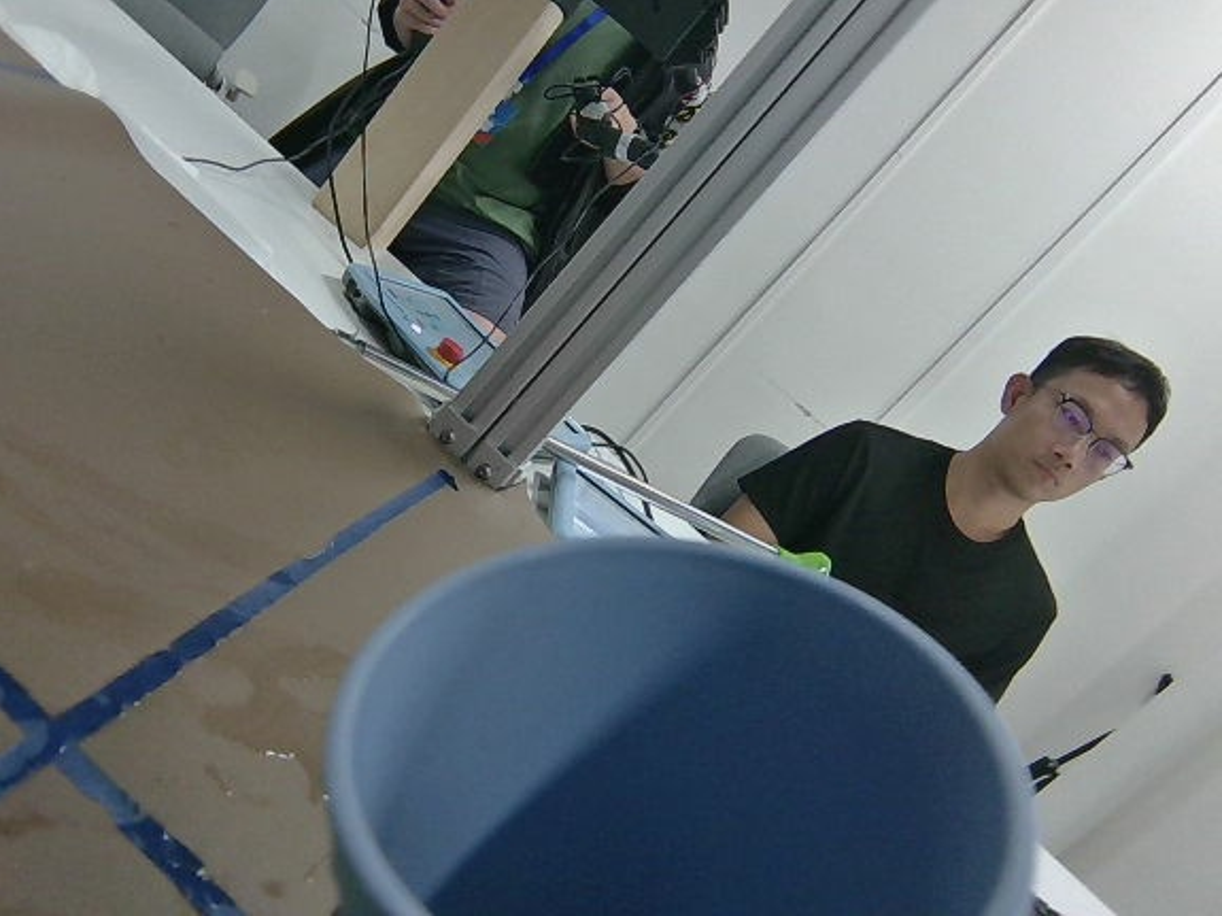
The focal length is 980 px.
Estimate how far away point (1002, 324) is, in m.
2.359
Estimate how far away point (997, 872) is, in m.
0.113
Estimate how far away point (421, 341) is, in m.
1.028
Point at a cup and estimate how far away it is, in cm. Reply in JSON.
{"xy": [668, 747], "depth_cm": 15.9}
